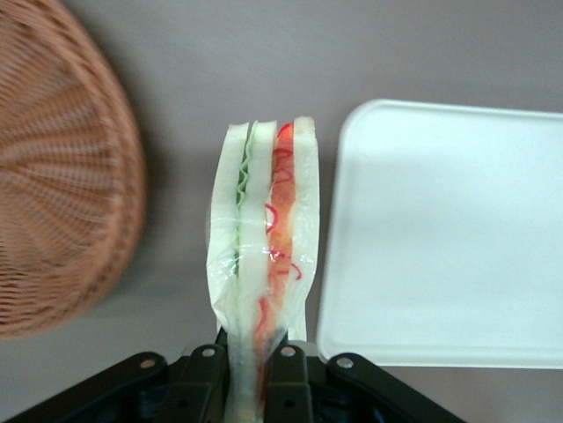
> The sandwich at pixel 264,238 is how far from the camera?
138 mm.
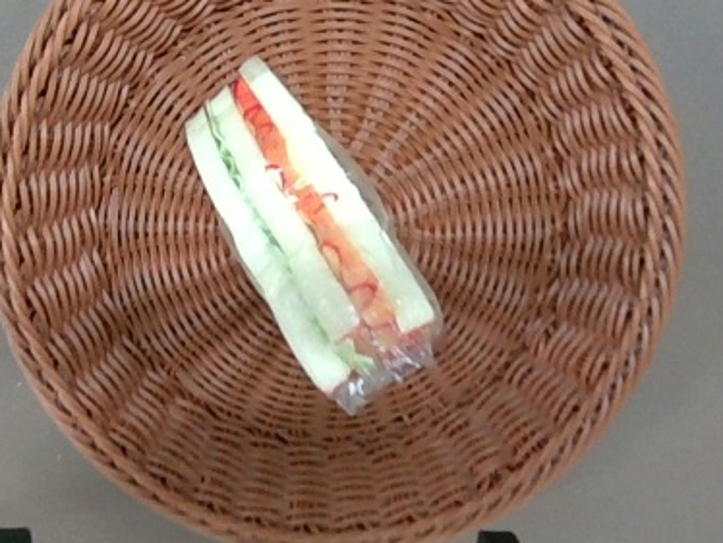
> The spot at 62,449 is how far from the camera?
379 mm.
